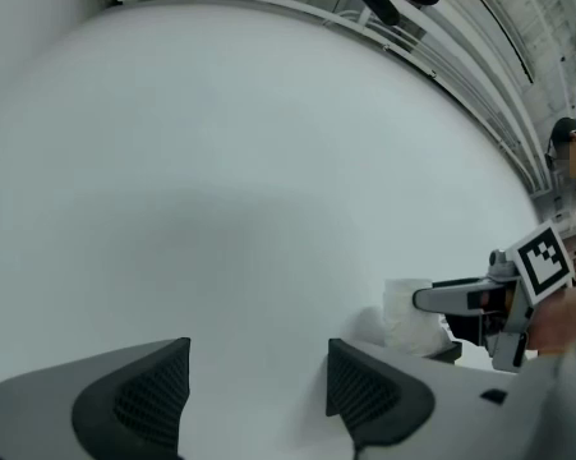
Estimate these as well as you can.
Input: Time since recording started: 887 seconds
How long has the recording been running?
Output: 887 seconds
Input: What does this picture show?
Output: A gripper's two dark-padded fingers reach over a plain white surface, while another gripper device on the right is at a white, roll-like object.
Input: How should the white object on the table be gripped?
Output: Grip it gently around its sides so that it doesn't get crushed.
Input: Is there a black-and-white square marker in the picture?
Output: Yes, a black-and-white square marker is on the right side.
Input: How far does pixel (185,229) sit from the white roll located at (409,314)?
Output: Around 29.5 cm, point to point.
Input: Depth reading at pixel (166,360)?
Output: Around 5.4 cm.
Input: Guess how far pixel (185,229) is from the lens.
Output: I'd say 21.8 cm.
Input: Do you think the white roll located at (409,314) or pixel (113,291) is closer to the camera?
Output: Should be pixel (113,291).
